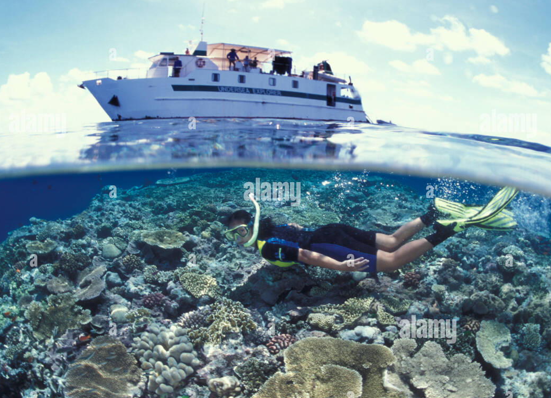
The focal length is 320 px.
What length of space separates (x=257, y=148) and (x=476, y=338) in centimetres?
756

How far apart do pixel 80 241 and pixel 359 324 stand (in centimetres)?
651

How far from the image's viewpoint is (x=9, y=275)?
6575 millimetres

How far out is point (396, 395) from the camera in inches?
155

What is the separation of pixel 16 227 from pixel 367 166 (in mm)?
10461

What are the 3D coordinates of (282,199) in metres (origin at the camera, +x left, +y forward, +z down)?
(-0.20, 9.42, 0.02)

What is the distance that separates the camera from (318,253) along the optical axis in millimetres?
5157

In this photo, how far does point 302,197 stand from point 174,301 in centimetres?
540

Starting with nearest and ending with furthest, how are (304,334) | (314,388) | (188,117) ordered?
(314,388), (304,334), (188,117)

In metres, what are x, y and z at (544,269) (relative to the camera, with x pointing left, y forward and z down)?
(-5.35, 6.40, 1.41)

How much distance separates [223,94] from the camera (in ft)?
61.5

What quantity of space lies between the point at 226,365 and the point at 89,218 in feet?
22.2

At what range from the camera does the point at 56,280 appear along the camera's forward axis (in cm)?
625

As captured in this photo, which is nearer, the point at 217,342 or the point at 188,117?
the point at 217,342

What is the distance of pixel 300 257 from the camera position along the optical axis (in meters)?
5.08

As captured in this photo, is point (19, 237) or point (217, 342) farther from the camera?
point (19, 237)

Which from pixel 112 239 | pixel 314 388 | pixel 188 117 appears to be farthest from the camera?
pixel 188 117

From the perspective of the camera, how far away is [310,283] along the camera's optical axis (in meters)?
5.66

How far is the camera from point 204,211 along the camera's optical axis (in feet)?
27.4

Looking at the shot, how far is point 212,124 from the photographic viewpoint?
13245 millimetres

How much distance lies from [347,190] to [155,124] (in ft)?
30.2

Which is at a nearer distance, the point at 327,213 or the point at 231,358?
the point at 231,358

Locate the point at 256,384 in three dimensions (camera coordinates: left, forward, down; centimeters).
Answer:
(26, 422, 250)
